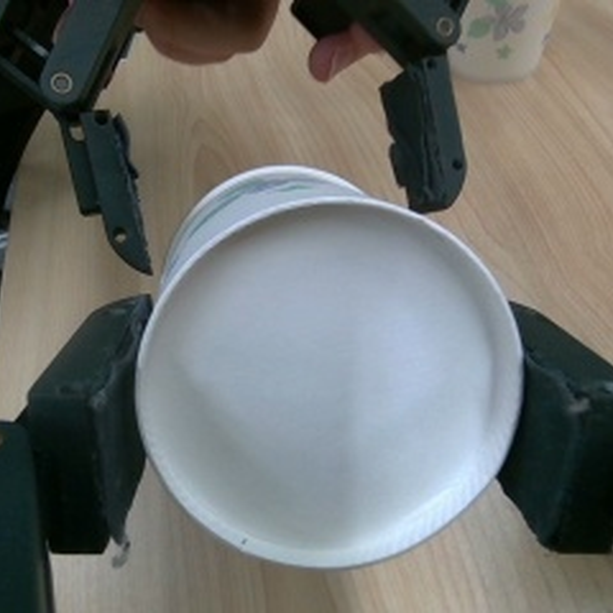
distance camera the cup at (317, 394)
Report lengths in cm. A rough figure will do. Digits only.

8

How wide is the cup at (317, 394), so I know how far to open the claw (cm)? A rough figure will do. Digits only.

5

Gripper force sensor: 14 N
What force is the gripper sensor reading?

14 N

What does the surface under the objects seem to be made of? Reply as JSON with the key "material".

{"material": "wood or wood-effect laminate"}

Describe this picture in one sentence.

Dark gripper jaws are around a white cup seen from its flat end, above a light wood-grain surface, with a person's hand and another patterned cup near the top.

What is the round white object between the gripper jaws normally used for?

Holding drinks

